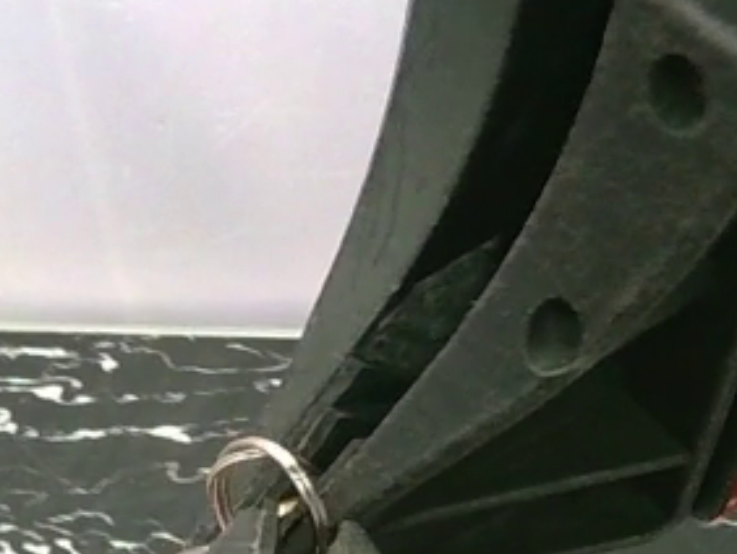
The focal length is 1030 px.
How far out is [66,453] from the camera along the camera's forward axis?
0.667m

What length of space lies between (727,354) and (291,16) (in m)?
0.582

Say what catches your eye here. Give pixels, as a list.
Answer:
- wire keyring (241, 458)

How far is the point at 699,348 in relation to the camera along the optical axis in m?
0.139

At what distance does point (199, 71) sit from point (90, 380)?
0.753 ft

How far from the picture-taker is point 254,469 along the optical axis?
0.518 ft

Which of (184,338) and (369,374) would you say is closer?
(369,374)

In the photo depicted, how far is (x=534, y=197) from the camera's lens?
146mm

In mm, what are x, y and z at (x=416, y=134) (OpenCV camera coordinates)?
(6, -19, 142)

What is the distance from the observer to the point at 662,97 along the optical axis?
0.110 meters

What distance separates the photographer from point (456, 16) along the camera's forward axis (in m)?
0.133

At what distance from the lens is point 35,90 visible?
0.734m

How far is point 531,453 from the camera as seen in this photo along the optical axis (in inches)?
6.10

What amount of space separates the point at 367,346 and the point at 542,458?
0.107 ft

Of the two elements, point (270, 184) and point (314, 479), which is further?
point (270, 184)

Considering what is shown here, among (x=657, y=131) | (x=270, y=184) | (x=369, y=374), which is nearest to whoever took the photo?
(x=657, y=131)

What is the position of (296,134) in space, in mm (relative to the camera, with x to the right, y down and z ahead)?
(-50, -96, 726)
